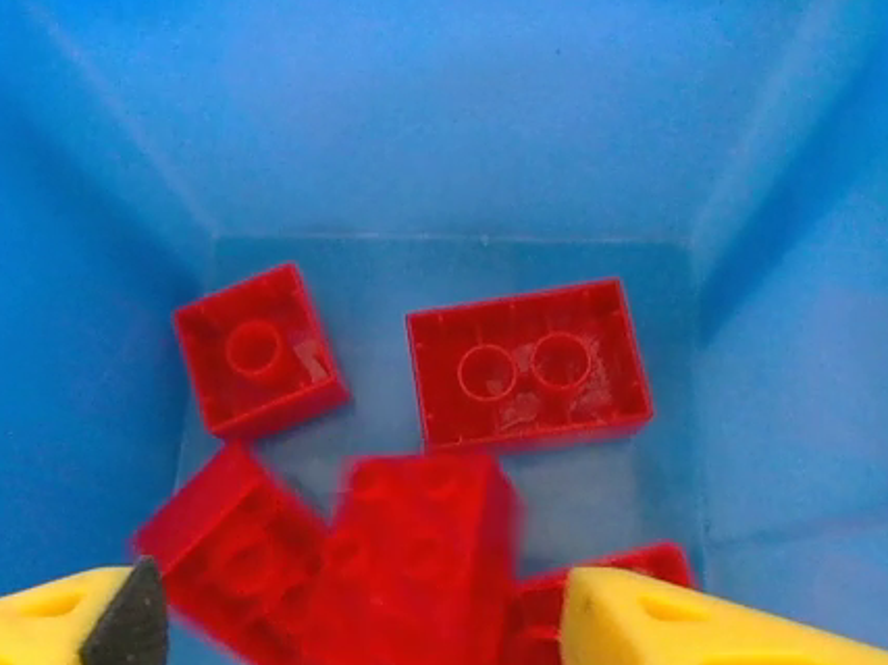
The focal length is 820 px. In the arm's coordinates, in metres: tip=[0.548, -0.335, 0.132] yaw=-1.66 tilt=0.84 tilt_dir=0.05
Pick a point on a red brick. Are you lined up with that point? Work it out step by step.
Red brick: at (400, 607)
Spot straight below the gripper: (412, 623)
Gap right in the image ≈ -0.002 m
Gap up in the image ≈ 0.003 m
Image right, in the arm's axes = (cos(yaw), sin(yaw)) = (cos(-1.66), sin(-1.66)) = (-0.089, -0.996)
Image up, in the arm's axes = (-sin(yaw), cos(yaw)) = (0.996, -0.089)
Move = gap right × image right + gap up × image up = -0.002 × (-0.089, -0.996) + 0.003 × (0.996, -0.089) = (0.003, 0.002) m
New position = tip + move = (0.548, -0.335) + (0.003, 0.002) = (0.551, -0.333) m
Distance to move = √(0.003² + 0.002²) = 0.004 m
Lined up (within 0.02 m)? 0.004 < 0.02, so yes
